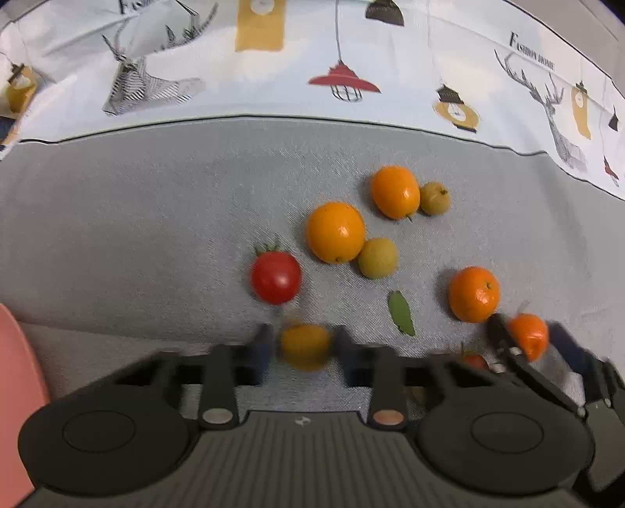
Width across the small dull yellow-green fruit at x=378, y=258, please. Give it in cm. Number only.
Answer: 2.8
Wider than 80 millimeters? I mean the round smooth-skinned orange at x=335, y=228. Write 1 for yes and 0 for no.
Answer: 0
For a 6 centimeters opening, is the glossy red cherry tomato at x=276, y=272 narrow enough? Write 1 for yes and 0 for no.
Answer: 1
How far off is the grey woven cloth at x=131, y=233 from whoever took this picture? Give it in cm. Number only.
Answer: 18.5
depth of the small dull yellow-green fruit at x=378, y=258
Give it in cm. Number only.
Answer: 18.0
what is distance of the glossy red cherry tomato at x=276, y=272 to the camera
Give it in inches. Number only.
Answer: 6.5
